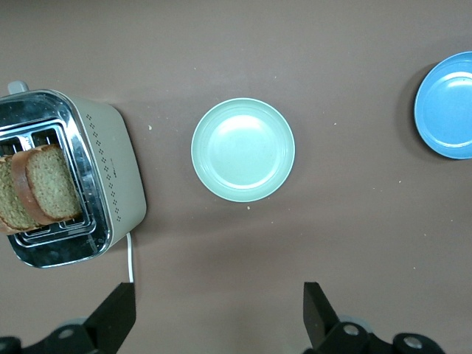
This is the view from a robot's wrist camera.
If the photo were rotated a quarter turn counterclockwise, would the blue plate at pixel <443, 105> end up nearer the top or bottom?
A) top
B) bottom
A
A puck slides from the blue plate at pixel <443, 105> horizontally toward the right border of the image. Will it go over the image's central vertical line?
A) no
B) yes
A
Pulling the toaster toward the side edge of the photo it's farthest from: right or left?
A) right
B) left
A
